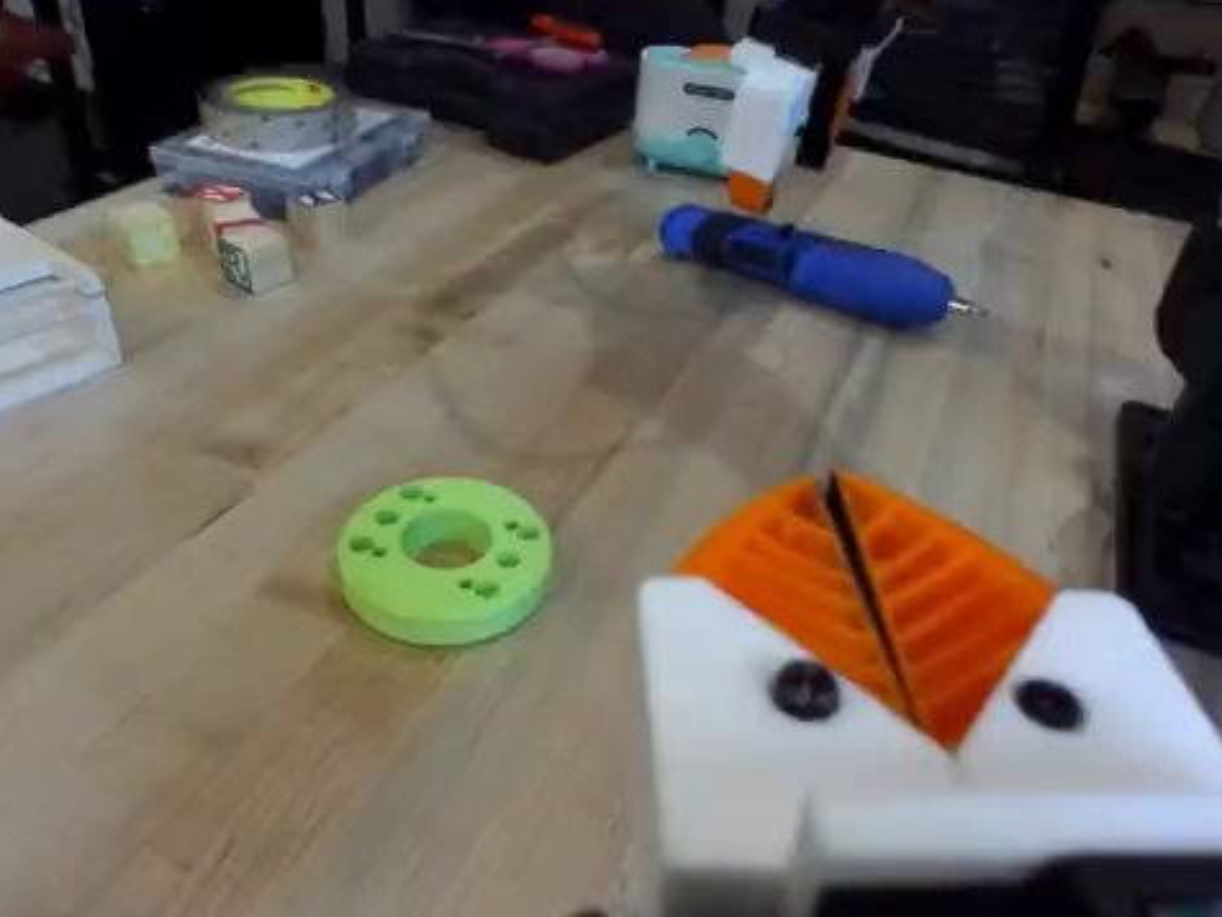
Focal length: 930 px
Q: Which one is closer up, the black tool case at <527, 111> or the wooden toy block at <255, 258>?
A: wooden toy block
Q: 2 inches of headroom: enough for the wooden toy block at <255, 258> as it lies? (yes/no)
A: yes
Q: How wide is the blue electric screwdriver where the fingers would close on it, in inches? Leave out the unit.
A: 1.7
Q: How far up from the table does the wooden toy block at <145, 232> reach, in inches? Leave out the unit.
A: 1.2
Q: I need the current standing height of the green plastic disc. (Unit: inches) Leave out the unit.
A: 0.8
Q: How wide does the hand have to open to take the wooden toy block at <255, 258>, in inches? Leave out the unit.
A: 1.6
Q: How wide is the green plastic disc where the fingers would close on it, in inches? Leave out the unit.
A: 3.5
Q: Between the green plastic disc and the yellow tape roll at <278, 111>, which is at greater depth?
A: yellow tape roll
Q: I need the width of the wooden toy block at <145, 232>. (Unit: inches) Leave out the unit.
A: 1.5
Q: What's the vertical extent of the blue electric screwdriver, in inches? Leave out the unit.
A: 1.6
